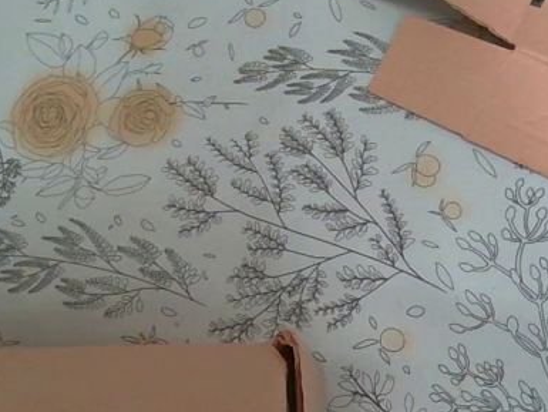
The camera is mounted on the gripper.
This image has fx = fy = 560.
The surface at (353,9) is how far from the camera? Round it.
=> 25 centimetres.
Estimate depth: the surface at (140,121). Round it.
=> 24 centimetres.
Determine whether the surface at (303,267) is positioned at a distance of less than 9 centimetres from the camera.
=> Nope.
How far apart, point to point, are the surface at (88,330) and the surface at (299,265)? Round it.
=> 9 centimetres.
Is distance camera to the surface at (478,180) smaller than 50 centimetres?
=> Yep.
